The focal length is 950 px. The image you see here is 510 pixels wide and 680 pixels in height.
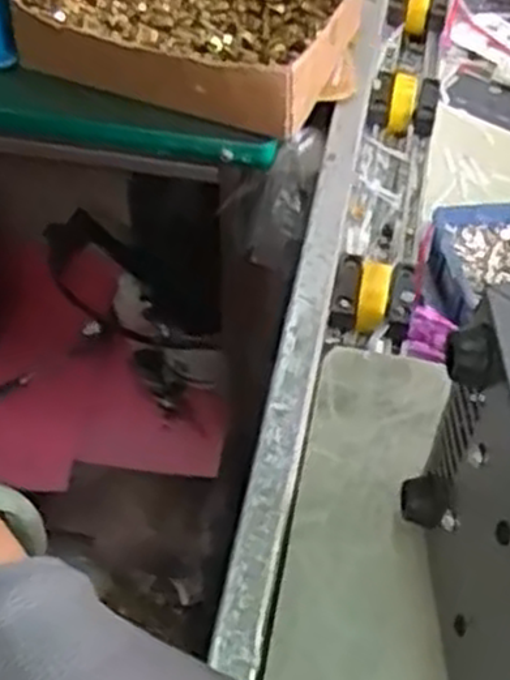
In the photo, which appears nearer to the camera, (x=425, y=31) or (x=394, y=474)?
(x=394, y=474)

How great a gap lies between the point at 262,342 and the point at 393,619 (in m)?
0.438

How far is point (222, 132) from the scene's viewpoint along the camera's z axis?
65.4 centimetres

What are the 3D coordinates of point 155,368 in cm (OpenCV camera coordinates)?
(-10.2, 3.0, 99.4)

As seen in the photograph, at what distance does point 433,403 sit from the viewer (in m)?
0.516

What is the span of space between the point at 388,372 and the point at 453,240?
6.10 inches

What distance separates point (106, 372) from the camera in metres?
1.006

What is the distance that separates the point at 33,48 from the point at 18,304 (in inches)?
15.03

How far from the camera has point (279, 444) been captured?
487 mm

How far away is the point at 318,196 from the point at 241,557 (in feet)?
0.870

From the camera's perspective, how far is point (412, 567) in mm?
454

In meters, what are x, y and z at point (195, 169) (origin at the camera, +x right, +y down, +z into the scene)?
(-0.043, -0.124, 0.702)

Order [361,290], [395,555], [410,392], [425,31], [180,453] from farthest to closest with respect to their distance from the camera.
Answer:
[180,453] > [425,31] > [361,290] > [410,392] > [395,555]

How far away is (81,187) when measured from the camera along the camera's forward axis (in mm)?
930

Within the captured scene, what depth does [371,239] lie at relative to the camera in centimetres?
66.1

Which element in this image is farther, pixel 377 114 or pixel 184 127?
pixel 377 114

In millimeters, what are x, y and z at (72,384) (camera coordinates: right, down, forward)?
(-191, 47, 1008)

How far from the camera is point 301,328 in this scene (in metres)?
0.541

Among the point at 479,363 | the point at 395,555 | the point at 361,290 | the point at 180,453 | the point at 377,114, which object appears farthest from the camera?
the point at 180,453

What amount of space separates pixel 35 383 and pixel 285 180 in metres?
0.453

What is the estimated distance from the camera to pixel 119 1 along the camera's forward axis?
26.66 inches

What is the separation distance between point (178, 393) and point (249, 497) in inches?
20.70

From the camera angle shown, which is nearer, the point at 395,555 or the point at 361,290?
the point at 395,555
